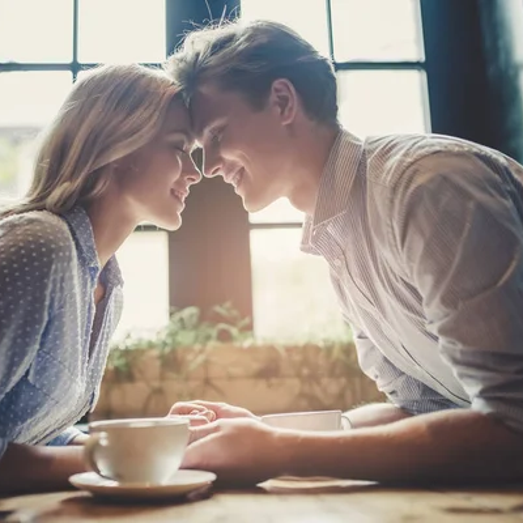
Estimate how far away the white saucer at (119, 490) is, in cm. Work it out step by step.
Opposite edges: (69, 482), (216, 478)
Actual size: about 16.2 cm
Size in the image = sqrt((216 - 69)^2 + (482 - 478)^2) = 147 px
Focal length: about 680 px
Depth = focal length * actual size / size in the image = 680 * 16.2 / 147 = 74.9 cm
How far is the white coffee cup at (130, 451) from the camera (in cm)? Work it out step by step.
Opposite edges: (84, 450), (186, 447)
Actual size: about 11.5 cm
Size in the image = sqrt((186 - 84)^2 + (450 - 447)^2) = 102 px
Depth = focal length * actual size / size in the image = 680 * 11.5 / 102 = 76.7 cm
